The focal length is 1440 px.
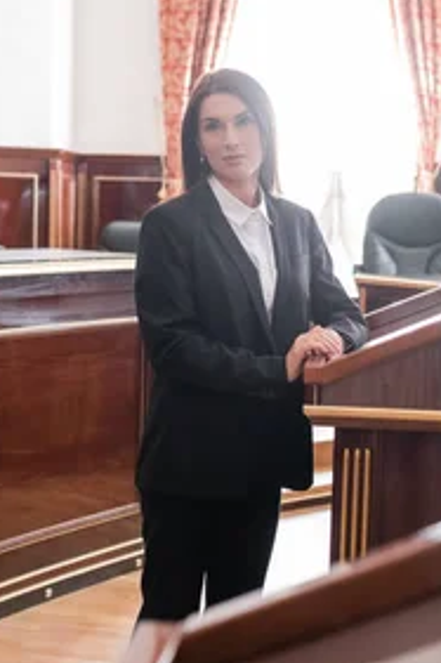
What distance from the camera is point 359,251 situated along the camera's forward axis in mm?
8607

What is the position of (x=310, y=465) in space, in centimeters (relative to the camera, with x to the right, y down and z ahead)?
(17, 26, 278)

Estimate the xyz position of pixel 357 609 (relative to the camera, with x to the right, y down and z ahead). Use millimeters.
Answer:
(63, 128, 660)

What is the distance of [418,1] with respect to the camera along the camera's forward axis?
27.7 feet

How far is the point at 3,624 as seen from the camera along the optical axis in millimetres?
4013

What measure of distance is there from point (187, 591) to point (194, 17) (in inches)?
246

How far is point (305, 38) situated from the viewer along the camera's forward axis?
8.67m

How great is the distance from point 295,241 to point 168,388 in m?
0.40

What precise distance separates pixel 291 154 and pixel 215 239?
19.7ft

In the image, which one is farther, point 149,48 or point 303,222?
point 149,48

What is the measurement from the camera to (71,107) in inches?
351

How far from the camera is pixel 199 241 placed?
8.91 feet

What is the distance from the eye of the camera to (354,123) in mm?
8616

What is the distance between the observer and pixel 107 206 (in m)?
8.83

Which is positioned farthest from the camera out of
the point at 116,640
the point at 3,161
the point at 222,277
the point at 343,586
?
the point at 3,161

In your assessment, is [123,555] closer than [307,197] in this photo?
Yes

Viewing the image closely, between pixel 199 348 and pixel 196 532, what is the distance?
39 centimetres

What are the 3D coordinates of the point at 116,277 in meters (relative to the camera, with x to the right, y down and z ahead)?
(-0.31, -0.16, 4.36)

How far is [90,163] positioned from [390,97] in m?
1.86

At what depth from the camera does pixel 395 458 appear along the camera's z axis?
108 inches

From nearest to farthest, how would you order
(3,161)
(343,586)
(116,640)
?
(343,586)
(116,640)
(3,161)

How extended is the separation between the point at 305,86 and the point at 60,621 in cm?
523

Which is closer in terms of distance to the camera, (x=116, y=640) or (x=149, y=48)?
(x=116, y=640)
